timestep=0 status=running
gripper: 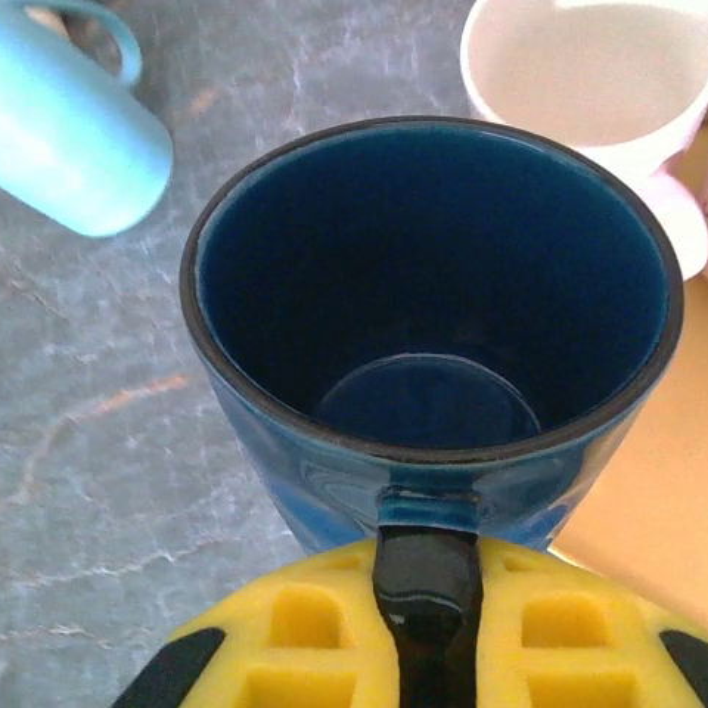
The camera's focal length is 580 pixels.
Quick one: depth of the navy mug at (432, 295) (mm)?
About 158 millimetres from the camera.

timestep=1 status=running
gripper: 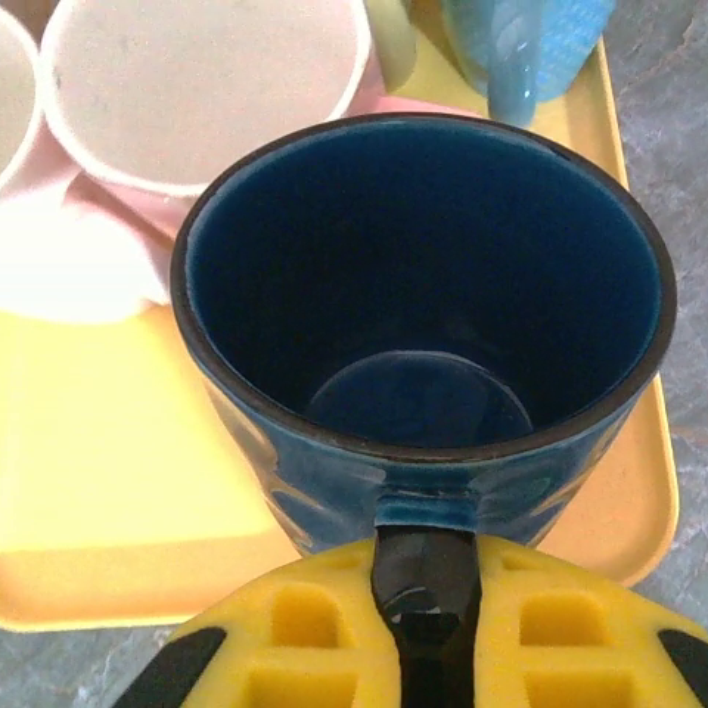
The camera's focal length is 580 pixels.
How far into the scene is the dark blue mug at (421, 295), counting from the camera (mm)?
Looks like 159 millimetres.

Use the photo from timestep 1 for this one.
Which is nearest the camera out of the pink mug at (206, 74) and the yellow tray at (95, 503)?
The pink mug is closest.

